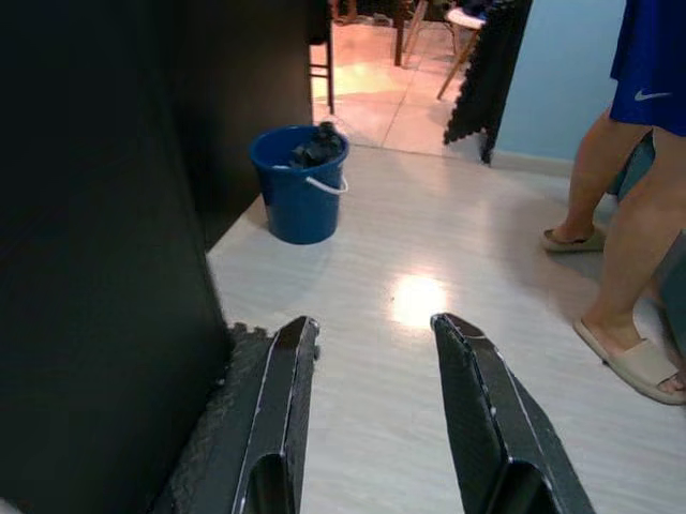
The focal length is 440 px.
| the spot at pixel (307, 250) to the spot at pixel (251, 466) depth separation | 126.7 centimetres |
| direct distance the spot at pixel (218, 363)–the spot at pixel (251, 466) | 92.6 centimetres |
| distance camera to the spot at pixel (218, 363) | 93.3 centimetres |
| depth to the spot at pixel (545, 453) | 6.8 centimetres |
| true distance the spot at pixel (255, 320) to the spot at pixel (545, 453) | 109.6 centimetres |
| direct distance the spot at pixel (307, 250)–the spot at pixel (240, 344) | 38.7 centimetres |
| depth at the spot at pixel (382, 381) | 99.8 centimetres |
